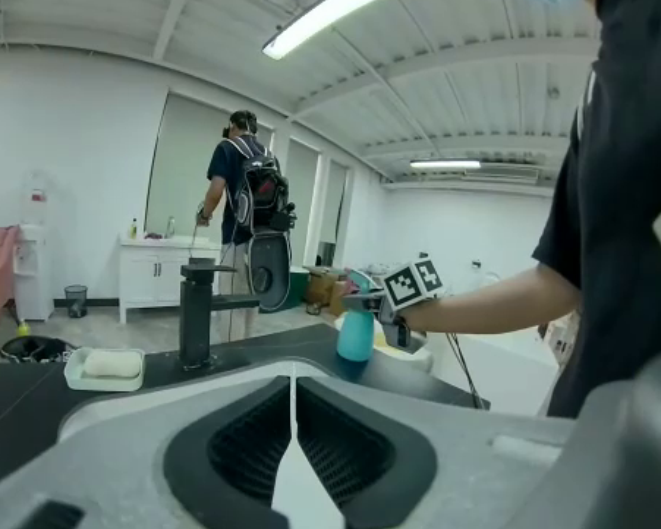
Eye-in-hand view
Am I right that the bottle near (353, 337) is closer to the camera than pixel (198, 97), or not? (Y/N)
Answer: Y
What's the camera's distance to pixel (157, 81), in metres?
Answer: It's roughly 1.586 m from the lens.
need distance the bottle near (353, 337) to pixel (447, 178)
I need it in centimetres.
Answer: Best guess: 490.3 cm.
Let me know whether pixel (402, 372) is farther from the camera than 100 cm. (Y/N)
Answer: N
